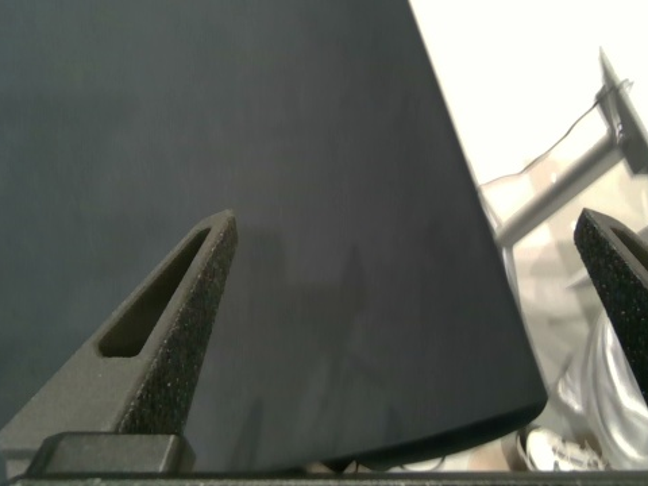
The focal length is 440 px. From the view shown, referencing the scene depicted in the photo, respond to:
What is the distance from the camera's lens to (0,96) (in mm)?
409

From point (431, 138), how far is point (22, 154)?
0.376m

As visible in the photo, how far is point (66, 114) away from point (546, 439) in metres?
1.084

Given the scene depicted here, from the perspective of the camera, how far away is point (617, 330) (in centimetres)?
9.9

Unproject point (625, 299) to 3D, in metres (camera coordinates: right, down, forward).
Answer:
(0.069, 0.013, 0.094)

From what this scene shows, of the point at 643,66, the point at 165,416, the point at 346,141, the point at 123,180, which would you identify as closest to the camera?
the point at 165,416

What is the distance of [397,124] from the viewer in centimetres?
46.3

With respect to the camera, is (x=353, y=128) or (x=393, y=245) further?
(x=353, y=128)

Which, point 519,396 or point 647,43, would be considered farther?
point 647,43

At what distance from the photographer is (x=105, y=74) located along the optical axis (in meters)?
0.435

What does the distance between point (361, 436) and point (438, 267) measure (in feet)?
0.533

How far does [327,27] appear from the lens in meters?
0.506

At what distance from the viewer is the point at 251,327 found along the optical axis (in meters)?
0.357

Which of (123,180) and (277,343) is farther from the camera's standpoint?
(123,180)

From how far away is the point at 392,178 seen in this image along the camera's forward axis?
435 mm

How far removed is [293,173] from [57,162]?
19.8 cm

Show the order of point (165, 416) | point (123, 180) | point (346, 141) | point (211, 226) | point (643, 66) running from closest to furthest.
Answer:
1. point (165, 416)
2. point (211, 226)
3. point (123, 180)
4. point (346, 141)
5. point (643, 66)

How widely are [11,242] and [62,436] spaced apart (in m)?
0.358

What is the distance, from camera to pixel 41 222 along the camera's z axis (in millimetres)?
368

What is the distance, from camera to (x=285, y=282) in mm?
376

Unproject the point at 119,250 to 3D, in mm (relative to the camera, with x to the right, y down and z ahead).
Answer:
(-163, 6, 368)

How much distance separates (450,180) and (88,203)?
13.07 inches

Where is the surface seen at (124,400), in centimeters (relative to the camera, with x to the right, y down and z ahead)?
(-3.1, 2.5, 7.2)
